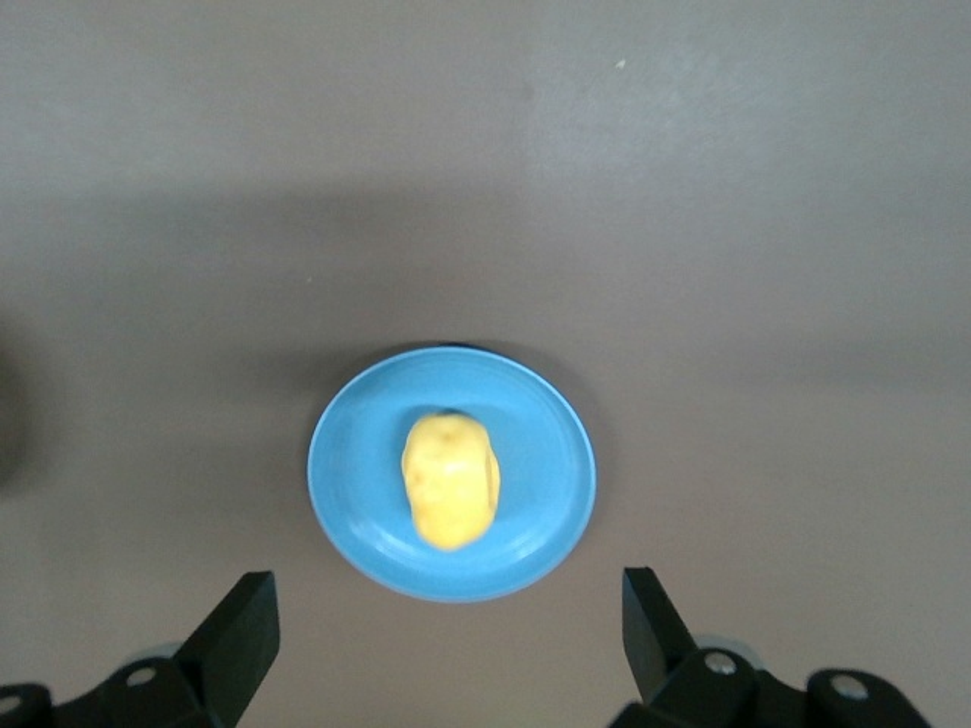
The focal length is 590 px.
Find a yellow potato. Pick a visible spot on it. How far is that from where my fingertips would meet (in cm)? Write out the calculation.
Where the fingertips would meet: pixel (450, 580), depth ≈ 16.4 cm
Yellow potato: pixel (449, 480), depth ≈ 38.0 cm
Forward = object depth − fingertip depth = 38.0 − 16.4 = 21.6 cm
Right of the fingertips ≈ -1.5 cm
Down from the fingertips ≈ 1.4 cm
Distance = √(forward² + right² + down²) = √(21.6² + (-1.5)² + 1.4²) = 21.7 cm
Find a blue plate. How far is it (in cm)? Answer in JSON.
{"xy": [358, 499], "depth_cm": 43.8}
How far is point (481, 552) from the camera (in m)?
0.449
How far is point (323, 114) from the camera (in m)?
0.362
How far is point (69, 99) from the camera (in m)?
0.364
